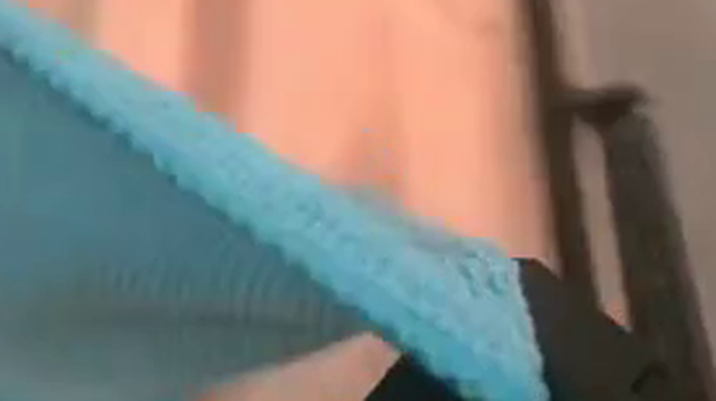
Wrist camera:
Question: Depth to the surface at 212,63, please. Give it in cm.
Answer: 45.2 cm.

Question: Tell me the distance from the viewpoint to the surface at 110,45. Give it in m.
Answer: 0.432 m.

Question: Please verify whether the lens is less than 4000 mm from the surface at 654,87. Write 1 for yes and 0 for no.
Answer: 1

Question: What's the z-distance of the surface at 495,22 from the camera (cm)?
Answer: 55.6 cm.

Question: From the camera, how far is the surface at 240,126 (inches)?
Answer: 17.6 in.

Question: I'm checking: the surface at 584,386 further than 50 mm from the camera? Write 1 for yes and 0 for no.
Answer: 1

